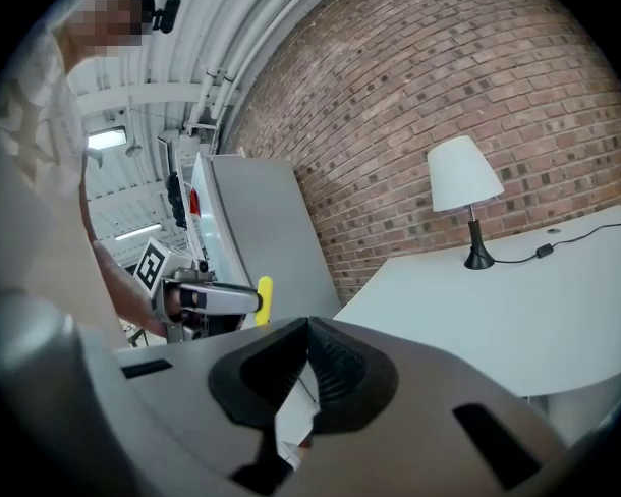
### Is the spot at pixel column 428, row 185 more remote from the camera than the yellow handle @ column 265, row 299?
yes

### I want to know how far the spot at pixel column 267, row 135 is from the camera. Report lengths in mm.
Estimated at 1112mm.

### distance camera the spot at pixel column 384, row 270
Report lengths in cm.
Maybe 64.7cm.

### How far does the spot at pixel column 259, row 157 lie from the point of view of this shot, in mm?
Maybe 1270mm.

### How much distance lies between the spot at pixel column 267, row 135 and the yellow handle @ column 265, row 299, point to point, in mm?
About 1413mm apart.

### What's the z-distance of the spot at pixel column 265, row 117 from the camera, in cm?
Estimated at 105.5cm.

